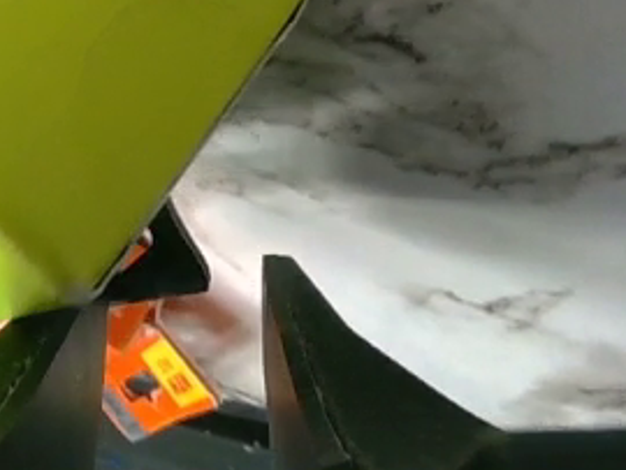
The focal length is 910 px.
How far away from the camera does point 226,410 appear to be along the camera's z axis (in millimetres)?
295

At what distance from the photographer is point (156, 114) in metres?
0.104

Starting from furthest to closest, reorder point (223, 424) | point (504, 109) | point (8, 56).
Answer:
point (223, 424) → point (504, 109) → point (8, 56)

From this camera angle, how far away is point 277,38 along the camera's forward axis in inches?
4.49

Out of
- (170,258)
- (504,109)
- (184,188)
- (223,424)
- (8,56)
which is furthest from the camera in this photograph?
(223,424)

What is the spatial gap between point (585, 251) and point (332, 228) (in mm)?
47

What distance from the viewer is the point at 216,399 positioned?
8.32 inches

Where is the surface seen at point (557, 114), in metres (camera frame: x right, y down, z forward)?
(0.031, -0.015, 0.118)

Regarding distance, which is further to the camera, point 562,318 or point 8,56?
point 562,318

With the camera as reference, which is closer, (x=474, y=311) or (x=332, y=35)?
(x=332, y=35)

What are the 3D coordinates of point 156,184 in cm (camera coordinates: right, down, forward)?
(-1.8, -0.6, 10.4)

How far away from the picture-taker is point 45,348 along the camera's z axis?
3.98 inches

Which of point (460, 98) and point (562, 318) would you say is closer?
point (460, 98)

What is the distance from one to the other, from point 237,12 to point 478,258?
0.065 metres

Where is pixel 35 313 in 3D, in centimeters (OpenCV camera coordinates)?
(-3.4, 1.0, 11.1)

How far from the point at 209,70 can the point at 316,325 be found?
0.033m

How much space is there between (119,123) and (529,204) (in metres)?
0.064

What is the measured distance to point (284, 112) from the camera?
146 mm

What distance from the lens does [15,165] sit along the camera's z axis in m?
0.095

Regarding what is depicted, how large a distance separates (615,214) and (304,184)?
54 millimetres

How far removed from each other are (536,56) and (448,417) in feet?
0.160

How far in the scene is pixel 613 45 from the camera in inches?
4.14

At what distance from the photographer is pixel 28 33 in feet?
0.313
